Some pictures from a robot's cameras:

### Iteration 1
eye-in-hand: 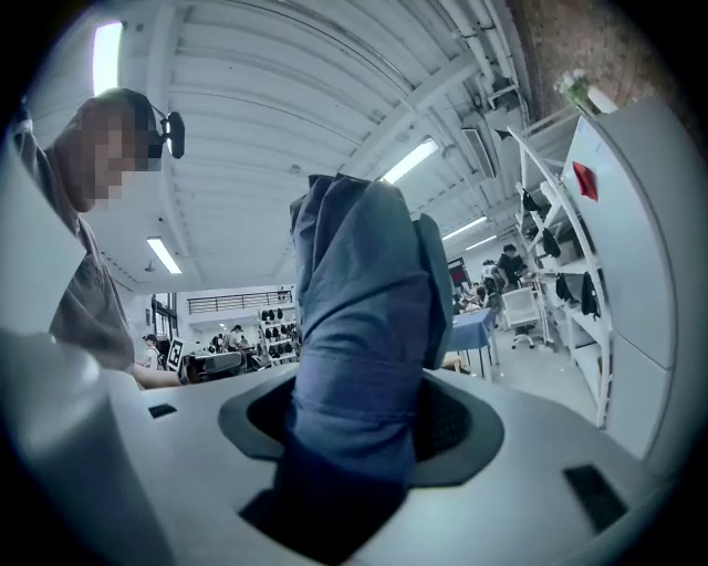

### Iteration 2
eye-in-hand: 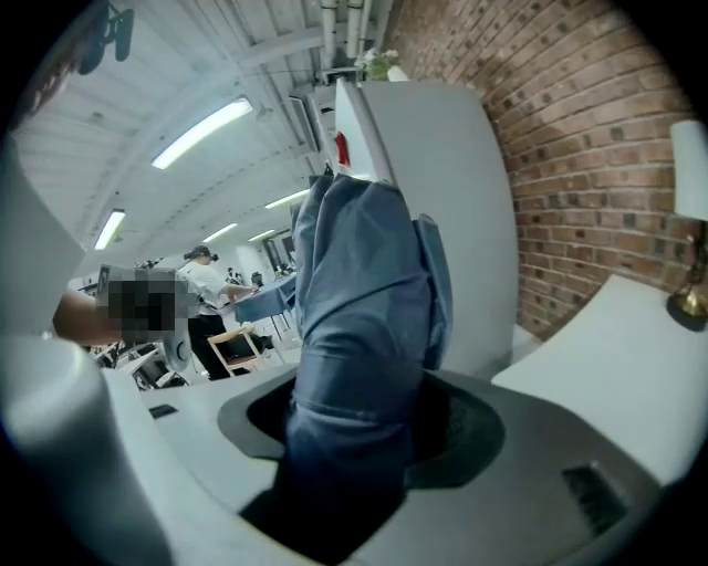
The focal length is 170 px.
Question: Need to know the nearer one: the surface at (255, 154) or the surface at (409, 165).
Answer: The surface at (409, 165)

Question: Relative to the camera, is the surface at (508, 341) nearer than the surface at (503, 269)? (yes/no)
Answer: No

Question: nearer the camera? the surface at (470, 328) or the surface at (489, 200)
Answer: The surface at (489, 200)

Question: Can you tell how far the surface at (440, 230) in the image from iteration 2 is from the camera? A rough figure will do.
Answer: ~0.5 m

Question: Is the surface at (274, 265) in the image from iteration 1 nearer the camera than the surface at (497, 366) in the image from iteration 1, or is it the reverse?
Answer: The surface at (497, 366) in the image from iteration 1

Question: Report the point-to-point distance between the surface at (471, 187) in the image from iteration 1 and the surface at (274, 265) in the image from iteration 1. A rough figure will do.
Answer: ~4.5 m

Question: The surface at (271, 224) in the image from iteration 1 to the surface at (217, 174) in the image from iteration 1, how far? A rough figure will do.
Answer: ~1.2 m

